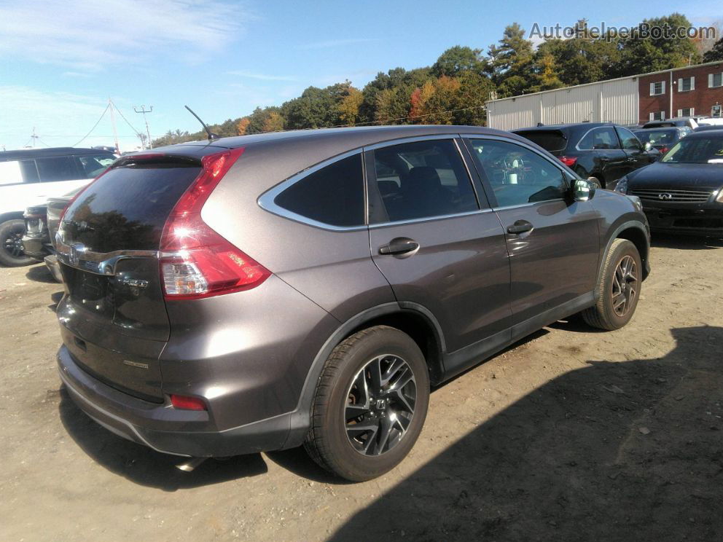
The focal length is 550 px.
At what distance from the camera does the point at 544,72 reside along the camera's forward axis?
66853mm

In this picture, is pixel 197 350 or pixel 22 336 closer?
pixel 197 350

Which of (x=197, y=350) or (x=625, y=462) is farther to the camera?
(x=625, y=462)

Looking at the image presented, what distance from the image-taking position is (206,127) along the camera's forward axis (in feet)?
10.8

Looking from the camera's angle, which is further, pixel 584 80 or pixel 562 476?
pixel 584 80

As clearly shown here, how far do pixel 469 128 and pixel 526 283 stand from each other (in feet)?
3.64

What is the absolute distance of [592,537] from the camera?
2.46 metres

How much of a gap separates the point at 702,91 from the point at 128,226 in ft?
196

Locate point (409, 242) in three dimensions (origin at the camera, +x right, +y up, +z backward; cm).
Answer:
(26, 15, -295)

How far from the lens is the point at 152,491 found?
298 centimetres

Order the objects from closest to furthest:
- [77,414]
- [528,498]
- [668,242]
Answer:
[528,498]
[77,414]
[668,242]

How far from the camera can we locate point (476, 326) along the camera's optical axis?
3.35 meters

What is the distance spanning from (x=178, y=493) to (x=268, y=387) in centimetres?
102

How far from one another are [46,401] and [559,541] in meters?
3.63

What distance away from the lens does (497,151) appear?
3847 millimetres

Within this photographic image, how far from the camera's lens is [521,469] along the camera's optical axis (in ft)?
9.72

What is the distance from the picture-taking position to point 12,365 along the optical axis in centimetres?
488

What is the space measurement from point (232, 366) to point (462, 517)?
1310 millimetres

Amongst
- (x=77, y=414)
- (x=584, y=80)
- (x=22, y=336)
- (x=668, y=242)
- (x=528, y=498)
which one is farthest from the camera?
(x=584, y=80)

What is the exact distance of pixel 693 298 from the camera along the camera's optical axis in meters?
5.53

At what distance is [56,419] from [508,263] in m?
3.24

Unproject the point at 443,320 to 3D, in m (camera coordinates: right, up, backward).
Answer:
(0.46, -0.28, -3.12)

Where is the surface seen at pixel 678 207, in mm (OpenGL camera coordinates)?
(4374, 869, -7569)
